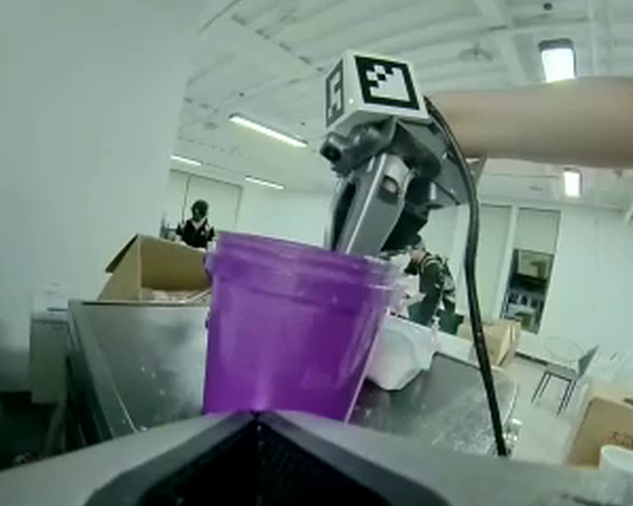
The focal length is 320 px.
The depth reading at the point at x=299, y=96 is 325 centimetres.
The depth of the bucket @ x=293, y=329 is 21 centimetres.
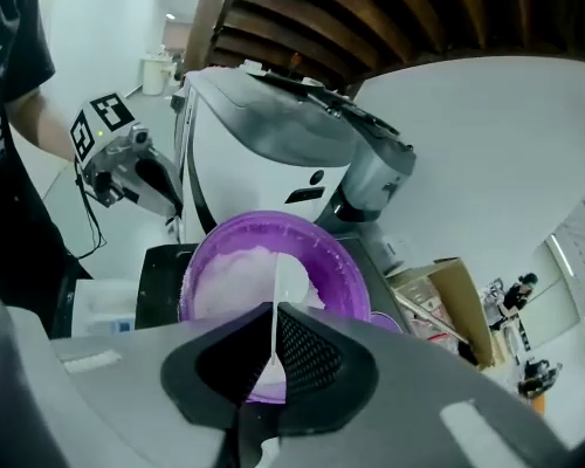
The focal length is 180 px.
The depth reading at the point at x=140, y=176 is 19 centimetres.
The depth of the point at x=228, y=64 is 102 centimetres.
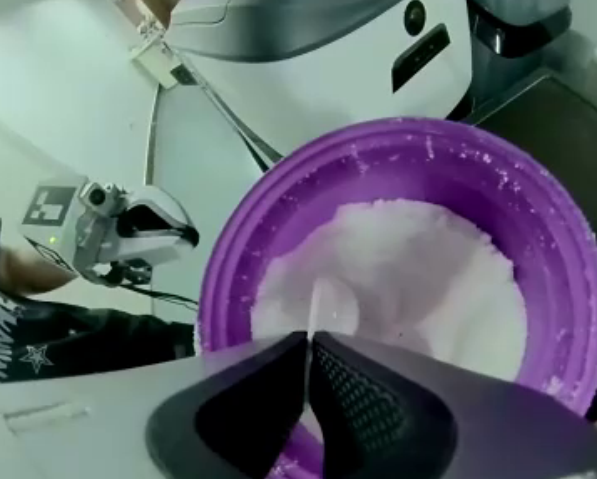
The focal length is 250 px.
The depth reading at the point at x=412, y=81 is 34 centimetres.
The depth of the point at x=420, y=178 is 13 centimetres.
